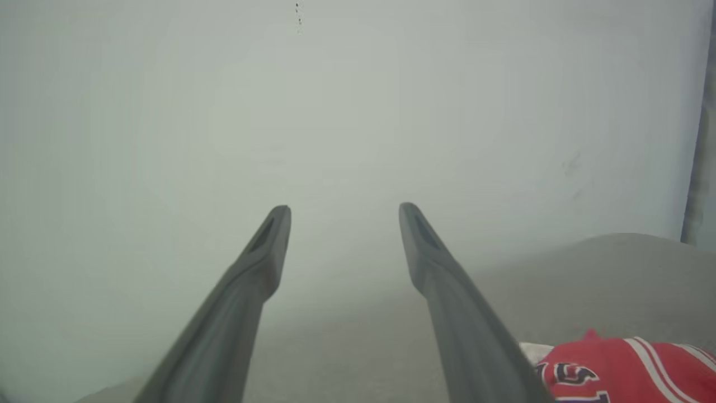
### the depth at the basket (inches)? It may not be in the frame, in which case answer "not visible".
not visible

### Which of the point at (403,373) or the point at (559,239) is the shorter distance from the camera?
The point at (403,373)

### Find the garment. Give the pixel, then the depth in inches. It may not be in the frame, in which case answer "not visible".
(626,366), 7.9 inches

### From the point at (384,114), how far is the point at (412,41) (inches)?
Around 6.2 inches

